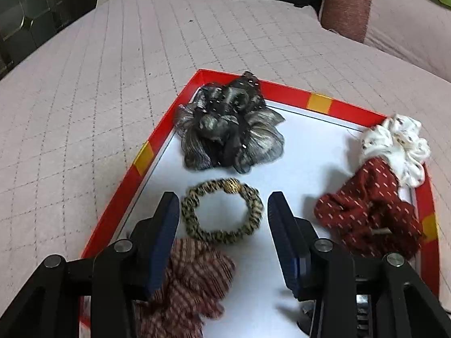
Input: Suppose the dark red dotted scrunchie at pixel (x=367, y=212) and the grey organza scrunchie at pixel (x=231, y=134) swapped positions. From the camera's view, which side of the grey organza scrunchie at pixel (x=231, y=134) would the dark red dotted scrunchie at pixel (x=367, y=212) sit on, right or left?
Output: left
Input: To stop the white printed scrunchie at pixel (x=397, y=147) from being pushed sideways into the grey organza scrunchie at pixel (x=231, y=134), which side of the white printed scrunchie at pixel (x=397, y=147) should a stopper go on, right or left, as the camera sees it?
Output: left
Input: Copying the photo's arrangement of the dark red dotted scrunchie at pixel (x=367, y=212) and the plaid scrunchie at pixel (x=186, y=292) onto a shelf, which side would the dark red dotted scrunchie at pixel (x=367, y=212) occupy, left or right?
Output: right
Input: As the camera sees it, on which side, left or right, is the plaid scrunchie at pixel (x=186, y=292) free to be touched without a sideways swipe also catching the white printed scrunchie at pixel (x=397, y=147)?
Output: left
